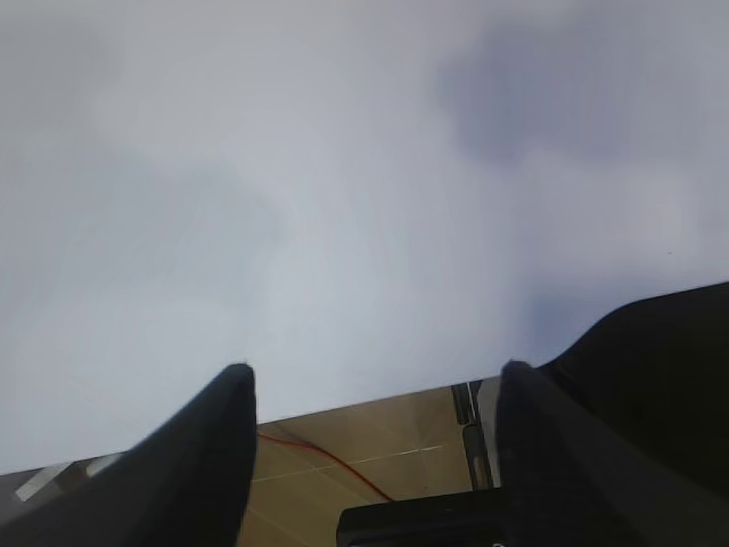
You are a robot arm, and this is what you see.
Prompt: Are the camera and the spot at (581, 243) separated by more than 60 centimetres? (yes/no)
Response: no

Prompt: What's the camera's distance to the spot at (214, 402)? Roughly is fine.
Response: 10 centimetres

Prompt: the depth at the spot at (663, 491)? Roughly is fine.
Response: 7 centimetres

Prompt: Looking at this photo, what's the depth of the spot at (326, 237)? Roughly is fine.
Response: 30 centimetres

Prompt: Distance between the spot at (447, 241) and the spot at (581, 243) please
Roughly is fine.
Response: 7 centimetres

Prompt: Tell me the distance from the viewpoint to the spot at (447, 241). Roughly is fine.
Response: 29 centimetres

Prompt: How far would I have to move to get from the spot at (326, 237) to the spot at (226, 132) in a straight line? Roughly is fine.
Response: 8 centimetres

